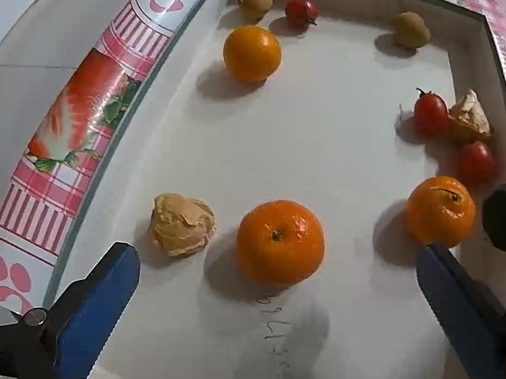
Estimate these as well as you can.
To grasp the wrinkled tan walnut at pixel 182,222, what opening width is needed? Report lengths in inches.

1.2

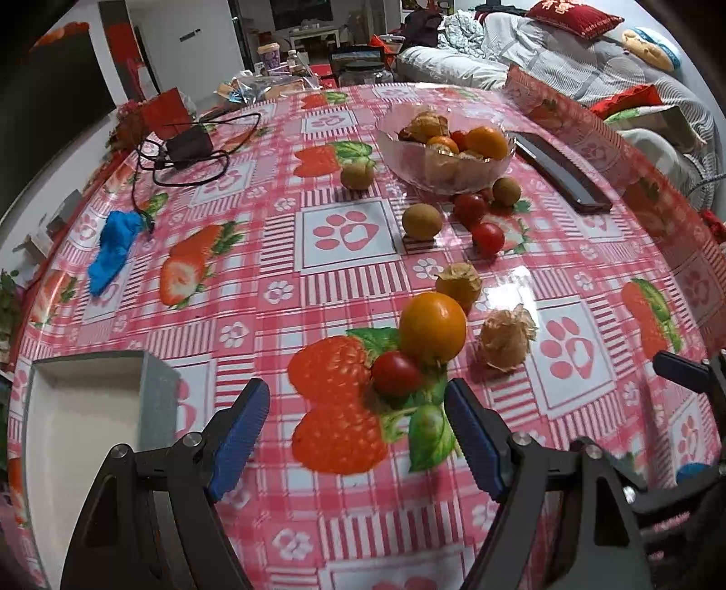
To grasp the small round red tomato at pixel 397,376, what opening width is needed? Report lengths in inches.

0.9

